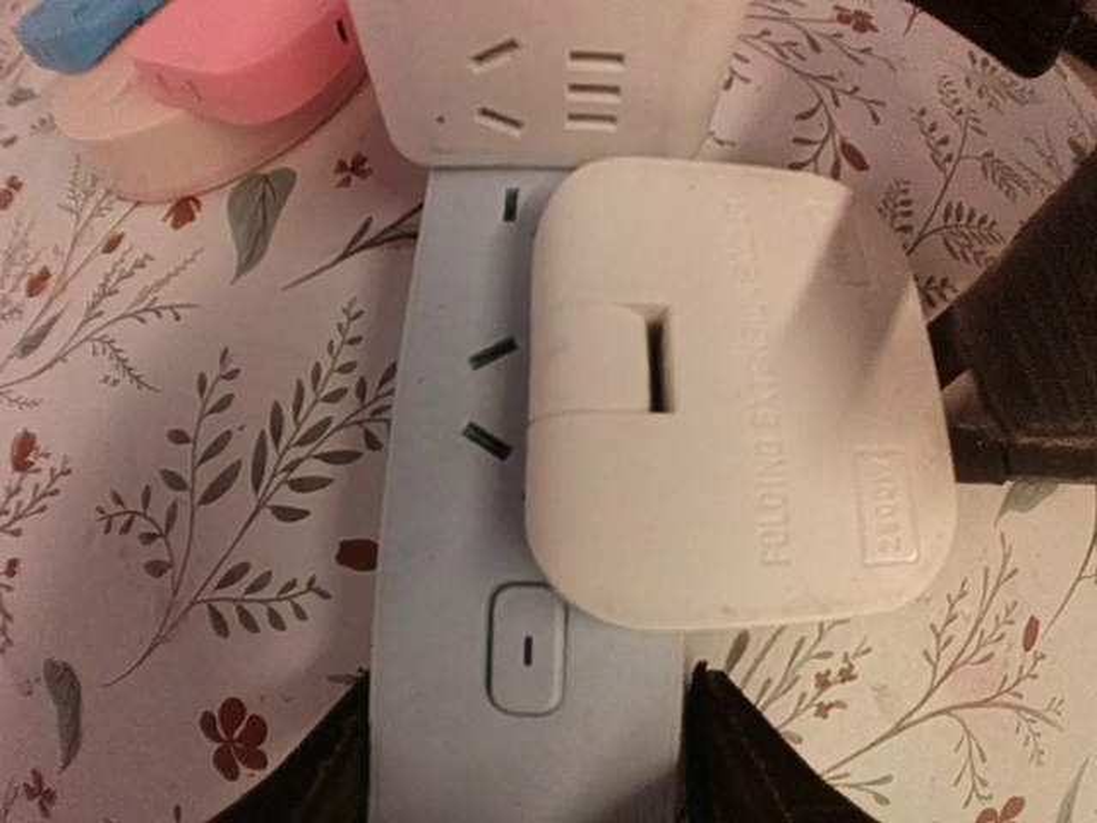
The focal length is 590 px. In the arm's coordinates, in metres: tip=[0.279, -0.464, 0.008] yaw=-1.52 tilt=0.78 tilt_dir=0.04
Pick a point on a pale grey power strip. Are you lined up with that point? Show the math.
Pale grey power strip: pixel (520, 710)
Spot straight below the gripper: (544, 700)
Offset right in the image ≈ -0.004 m
Offset up in the image ≈ 0.003 m
Image right, in the arm's axes = (cos(yaw), sin(yaw)) = (cos(-1.52), sin(-1.52)) = (0.051, -0.999)
Image up, in the arm's axes = (-sin(yaw), cos(yaw)) = (0.999, 0.051)
Move = offset right * image right + offset up * image up = -0.004 * (0.051, -0.999) + 0.003 * (0.999, 0.051) = (0.003, 0.004) m
Target = tip + move = (0.279, -0.464) + (0.003, 0.004) = (0.282, -0.460) m
Distance to move = sqrt(0.003^2 + 0.004^2) = 0.005 m
Lined up (within 0.02 m)? 0.005 < 0.02, so yes
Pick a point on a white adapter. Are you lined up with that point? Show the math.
White adapter: pixel (741, 463)
Spot straight below the gripper: (544, 700)
Offset right in the image ≈ 0.022 m
Offset up in the image ≈ 0.033 m
Image right, in the arm's axes = (cos(yaw), sin(yaw)) = (cos(-1.52), sin(-1.52)) = (0.051, -0.999)
Image up, in the arm's axes = (-sin(yaw), cos(yaw)) = (0.999, 0.051)
Move = offset right * image right + offset up * image up = 0.022 * (0.051, -0.999) + 0.033 * (0.999, 0.051) = (0.034, -0.020) m
Target = tip + move = (0.279, -0.464) + (0.034, -0.020) = (0.313, -0.484) m
Distance to move = sqrt(0.034^2 + (-0.020)^2) = 0.039 m
Lined up (within 0.02 m)? 0.039 >= 0.02, so no
